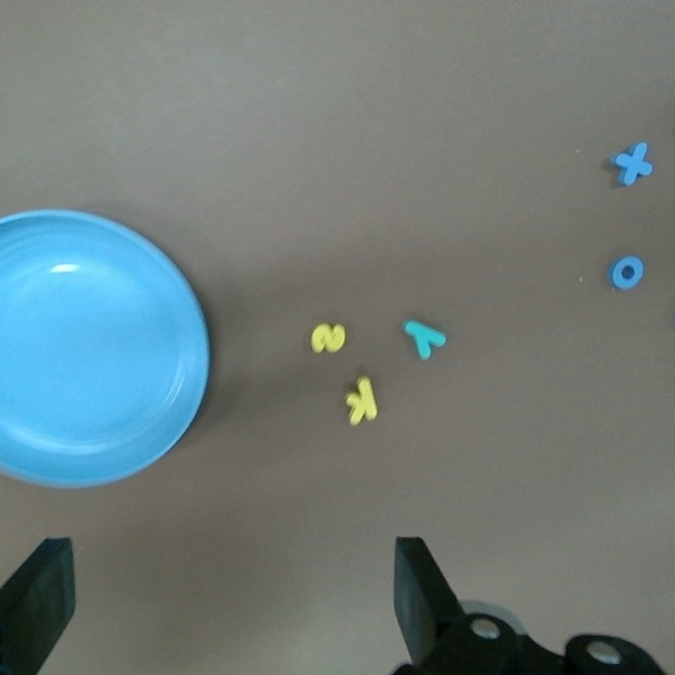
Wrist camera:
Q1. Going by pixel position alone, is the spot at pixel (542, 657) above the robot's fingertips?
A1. nope

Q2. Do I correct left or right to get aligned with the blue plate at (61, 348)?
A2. left

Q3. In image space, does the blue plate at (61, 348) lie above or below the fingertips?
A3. above

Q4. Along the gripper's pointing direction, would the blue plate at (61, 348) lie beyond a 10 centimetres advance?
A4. yep

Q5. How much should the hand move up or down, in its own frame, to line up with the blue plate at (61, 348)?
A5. 3.9 centimetres up

